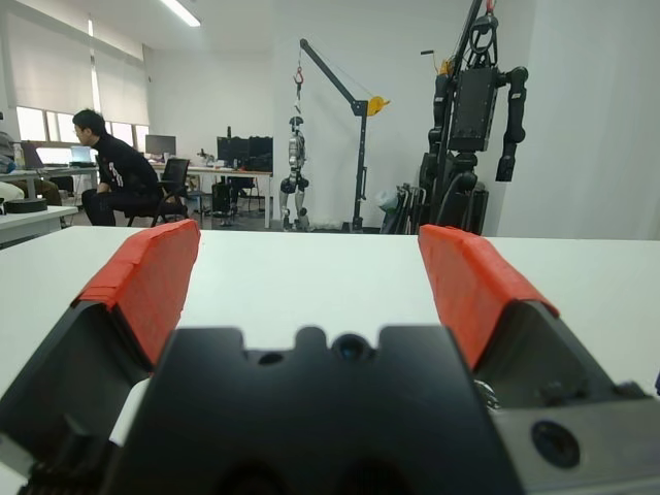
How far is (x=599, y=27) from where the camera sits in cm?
210.8

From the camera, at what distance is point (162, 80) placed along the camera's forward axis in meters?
3.94

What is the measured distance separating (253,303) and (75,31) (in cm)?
463.5

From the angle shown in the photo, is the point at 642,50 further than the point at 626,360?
Yes

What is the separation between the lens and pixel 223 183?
3.56 metres

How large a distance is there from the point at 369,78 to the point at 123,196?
231.3cm

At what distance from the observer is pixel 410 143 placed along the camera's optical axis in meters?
2.90

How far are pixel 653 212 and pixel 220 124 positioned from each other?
4.43 m

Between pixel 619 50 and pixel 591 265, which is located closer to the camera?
pixel 591 265

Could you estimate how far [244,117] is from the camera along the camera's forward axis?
3927 millimetres

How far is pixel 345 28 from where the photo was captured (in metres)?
2.70

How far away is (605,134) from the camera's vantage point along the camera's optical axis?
229.7 centimetres

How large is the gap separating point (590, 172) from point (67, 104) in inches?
197.85

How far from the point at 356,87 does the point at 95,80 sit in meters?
3.03

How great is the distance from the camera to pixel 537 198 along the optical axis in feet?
8.29

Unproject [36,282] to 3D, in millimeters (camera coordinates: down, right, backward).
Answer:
(27, -329, -369)

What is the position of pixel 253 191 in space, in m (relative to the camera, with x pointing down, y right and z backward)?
(-0.823, -0.689, -3.743)

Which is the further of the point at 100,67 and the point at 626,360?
the point at 100,67

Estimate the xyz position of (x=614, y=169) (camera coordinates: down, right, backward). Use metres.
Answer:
(-0.698, 2.360, -2.353)

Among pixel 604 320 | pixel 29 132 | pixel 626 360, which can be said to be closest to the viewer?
pixel 626 360

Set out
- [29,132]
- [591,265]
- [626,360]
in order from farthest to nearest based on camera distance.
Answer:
[29,132], [591,265], [626,360]

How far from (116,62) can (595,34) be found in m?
4.80

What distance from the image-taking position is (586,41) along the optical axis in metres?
2.15
